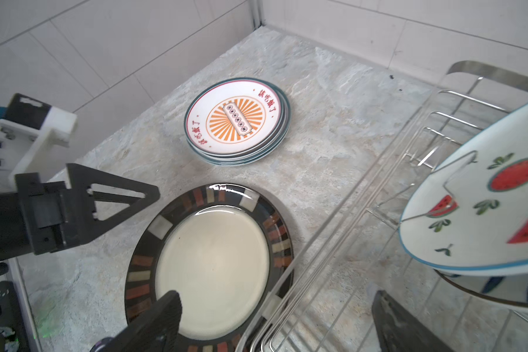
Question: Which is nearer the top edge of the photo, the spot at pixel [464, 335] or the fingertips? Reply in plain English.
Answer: The fingertips are closer to the top edge than the spot at pixel [464, 335].

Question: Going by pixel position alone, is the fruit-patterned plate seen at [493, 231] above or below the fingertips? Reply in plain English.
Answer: In the photo, the fruit-patterned plate seen at [493, 231] is above the fingertips.

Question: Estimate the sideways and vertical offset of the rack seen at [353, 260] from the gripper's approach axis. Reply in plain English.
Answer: You'd move 4.4 in right and 4.3 in down.

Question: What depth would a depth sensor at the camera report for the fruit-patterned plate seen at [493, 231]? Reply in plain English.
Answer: Roughly 6.0 in.

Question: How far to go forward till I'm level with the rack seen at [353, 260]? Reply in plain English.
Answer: I'd say 5.2 in.

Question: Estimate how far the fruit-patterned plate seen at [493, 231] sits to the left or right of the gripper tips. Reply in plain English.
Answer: Best guess: 6.8 in right.

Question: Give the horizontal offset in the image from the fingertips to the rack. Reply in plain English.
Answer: Roughly 4.4 in right for the rack.

